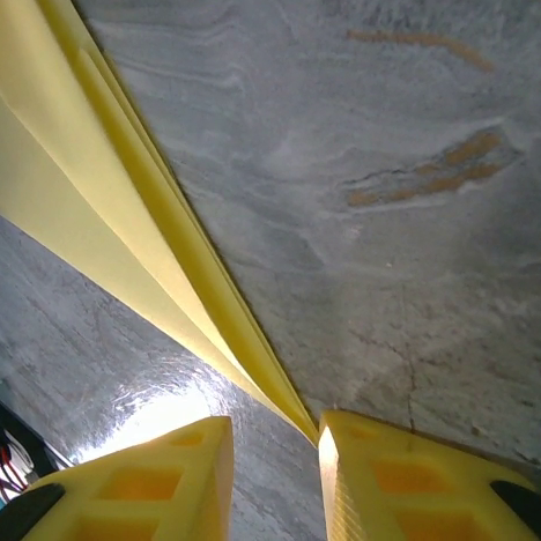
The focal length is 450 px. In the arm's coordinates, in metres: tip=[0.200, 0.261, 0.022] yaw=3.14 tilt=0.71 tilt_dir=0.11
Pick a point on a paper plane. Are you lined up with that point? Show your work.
Paper plane: at (63, 194)
Spot straight below the gripper: (299, 412)
Error right in the image ≈ -0.082 m
Error up in the image ≈ 0.033 m
Image right, in the arm's axes = (cos(yaw), sin(yaw)) = (cos(3.14), sin(3.14)) = (-1.000, 0.002)
Image up, in the arm's axes = (-sin(yaw), cos(yaw)) = (-0.002, -1.000)
Move = error right * image right + error up * image up = -0.082 * (-1.000, 0.002) + 0.033 * (-0.002, -1.000) = (0.082, -0.033) m
New position = tip + move = (0.200, 0.261) + (0.082, -0.033) = (0.282, 0.228) m
Distance to move = sqrt(0.082^2 + (-0.033)^2) = 0.088 m
Lined up (within 0.02 m)? 0.088 >= 0.02, so no
